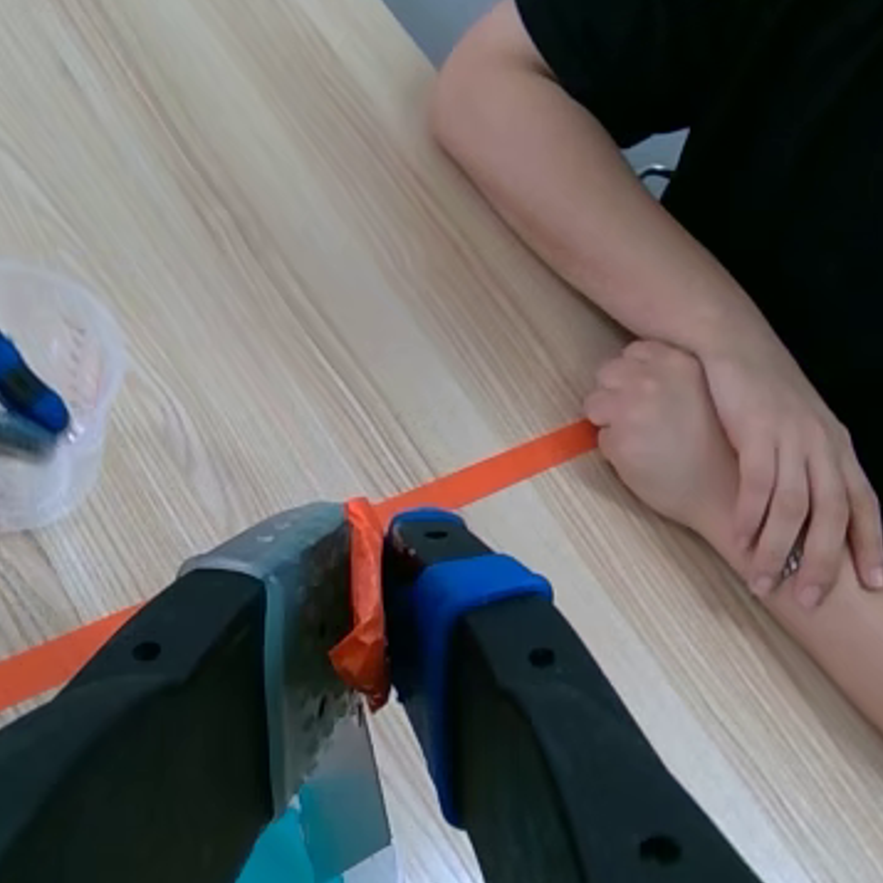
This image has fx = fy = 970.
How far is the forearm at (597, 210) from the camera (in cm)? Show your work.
Actual span ≈ 7.4 cm
Edges: (541, 257), (637, 179)
Span in the image = √((637 − 541)² + (257 − 179)²) = 124 px
Depth = focal length × actual span ÷ span in the image = 970 × 7.4 ÷ 124 = 57.9 cm
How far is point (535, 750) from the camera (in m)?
0.077
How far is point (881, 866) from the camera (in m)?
0.502
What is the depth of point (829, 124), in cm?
53.5
